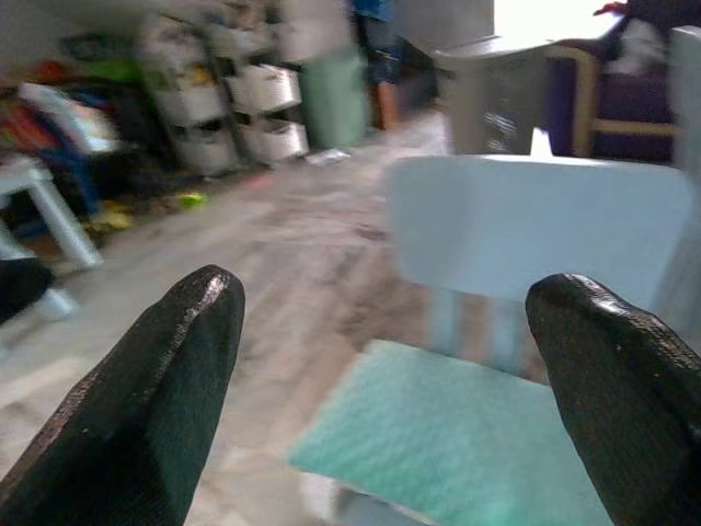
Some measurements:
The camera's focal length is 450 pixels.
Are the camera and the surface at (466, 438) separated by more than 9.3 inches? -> Yes
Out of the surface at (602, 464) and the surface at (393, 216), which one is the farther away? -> surface at (393, 216)
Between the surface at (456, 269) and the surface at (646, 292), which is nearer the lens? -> surface at (646, 292)
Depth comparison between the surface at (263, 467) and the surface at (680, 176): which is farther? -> surface at (263, 467)
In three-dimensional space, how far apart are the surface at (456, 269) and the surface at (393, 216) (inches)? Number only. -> 4.7
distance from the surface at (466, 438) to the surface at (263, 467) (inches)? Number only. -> 24.2
